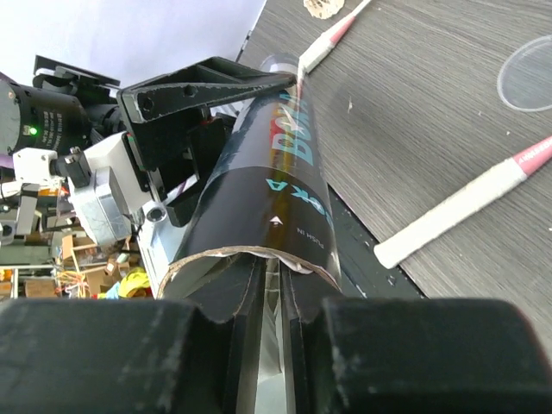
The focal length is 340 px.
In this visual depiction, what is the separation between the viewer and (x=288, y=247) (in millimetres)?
113

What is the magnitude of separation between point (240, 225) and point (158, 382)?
0.297 ft

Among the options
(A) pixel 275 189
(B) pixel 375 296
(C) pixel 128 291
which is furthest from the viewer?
(C) pixel 128 291

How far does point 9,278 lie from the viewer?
3683 millimetres

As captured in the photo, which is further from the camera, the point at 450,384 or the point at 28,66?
the point at 28,66

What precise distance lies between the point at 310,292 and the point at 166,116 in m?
0.21

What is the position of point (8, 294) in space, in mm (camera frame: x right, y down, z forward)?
(-2843, 929, 3529)

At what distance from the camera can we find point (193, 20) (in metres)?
0.67

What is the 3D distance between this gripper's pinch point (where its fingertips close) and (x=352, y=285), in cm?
31.2

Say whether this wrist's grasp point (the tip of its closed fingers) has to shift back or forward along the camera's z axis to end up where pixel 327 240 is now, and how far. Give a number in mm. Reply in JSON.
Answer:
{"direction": "back", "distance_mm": 20}

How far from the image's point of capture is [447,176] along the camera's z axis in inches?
13.98

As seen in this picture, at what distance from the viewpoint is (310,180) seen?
16.3 centimetres

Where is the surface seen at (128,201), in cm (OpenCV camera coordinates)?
(-11.3, -0.4, 25.6)

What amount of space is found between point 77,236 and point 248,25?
3853mm

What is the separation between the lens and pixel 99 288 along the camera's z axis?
3265mm

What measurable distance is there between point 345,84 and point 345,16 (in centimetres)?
10.2

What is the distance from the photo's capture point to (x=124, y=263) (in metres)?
3.17

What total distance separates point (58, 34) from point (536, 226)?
750mm

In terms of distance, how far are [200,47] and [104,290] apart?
3152mm

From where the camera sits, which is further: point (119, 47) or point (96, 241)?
point (119, 47)

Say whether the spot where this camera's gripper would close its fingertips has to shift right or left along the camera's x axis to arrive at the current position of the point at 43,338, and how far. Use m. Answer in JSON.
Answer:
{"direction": "left", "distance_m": 0.020}

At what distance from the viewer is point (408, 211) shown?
38.5 centimetres

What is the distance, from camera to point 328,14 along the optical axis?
1.616 ft

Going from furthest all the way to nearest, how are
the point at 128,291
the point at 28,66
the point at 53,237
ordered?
the point at 53,237 → the point at 128,291 → the point at 28,66

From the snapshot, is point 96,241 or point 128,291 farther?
point 128,291

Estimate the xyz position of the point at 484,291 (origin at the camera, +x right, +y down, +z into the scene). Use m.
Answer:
(0.198, 0.082, 0.320)

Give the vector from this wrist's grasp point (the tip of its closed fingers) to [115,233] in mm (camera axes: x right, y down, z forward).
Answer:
(-108, 0, 79)
